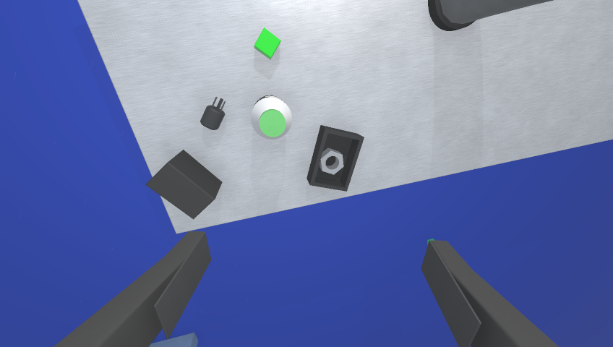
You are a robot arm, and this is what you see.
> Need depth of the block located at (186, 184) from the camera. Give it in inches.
13.2 inches
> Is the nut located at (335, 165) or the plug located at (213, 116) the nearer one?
the plug
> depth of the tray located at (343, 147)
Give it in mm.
426 millimeters
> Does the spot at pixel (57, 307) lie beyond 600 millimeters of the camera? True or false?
true
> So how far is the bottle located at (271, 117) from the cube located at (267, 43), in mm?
133 millimeters
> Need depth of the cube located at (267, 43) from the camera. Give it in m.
0.329 meters
